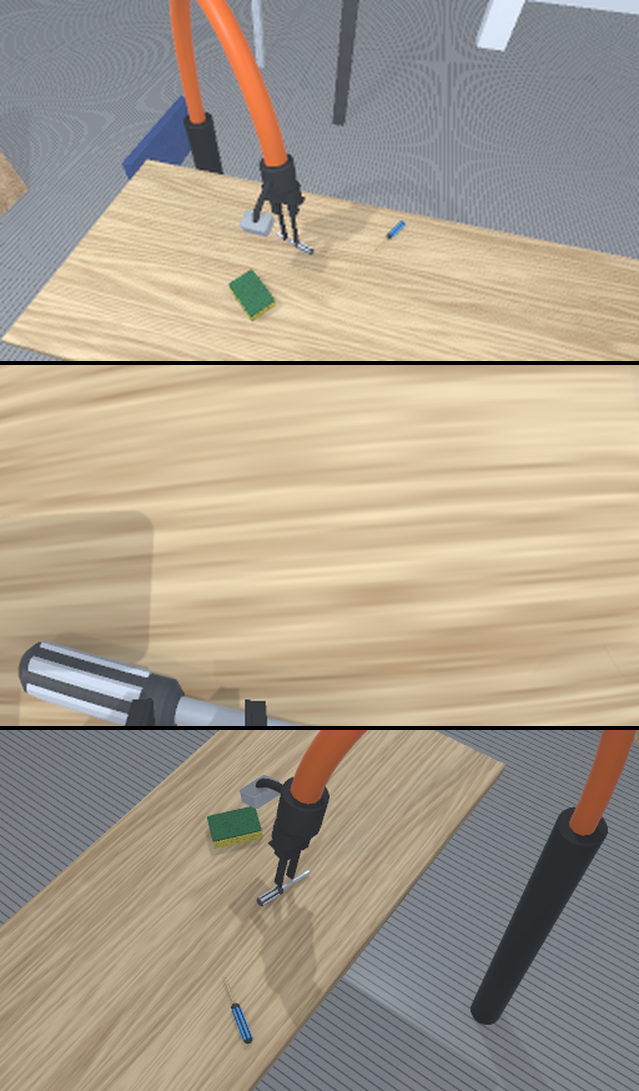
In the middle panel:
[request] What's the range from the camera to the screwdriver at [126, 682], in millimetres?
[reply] The depth is 146 millimetres.
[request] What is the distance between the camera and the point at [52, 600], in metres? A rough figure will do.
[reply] Maybe 0.16 metres.
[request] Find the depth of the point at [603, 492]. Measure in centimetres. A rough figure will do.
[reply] It's 14 centimetres away.
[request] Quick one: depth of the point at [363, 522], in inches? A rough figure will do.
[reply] Estimated at 6 inches.
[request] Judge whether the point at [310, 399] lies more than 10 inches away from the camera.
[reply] No
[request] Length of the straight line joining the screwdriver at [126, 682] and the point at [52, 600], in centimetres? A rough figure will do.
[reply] approx 4 centimetres
